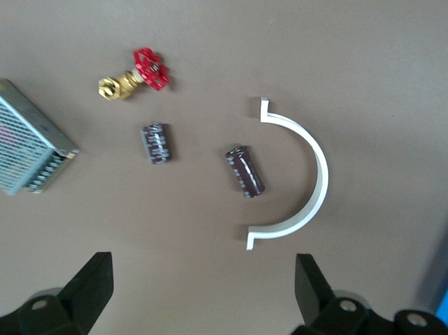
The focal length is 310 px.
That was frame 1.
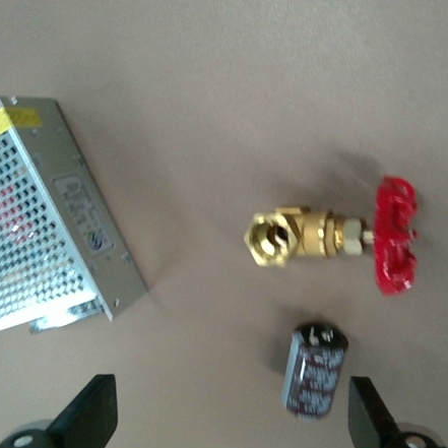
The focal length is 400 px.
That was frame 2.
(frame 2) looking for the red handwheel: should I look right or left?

right

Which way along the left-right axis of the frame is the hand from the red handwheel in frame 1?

right

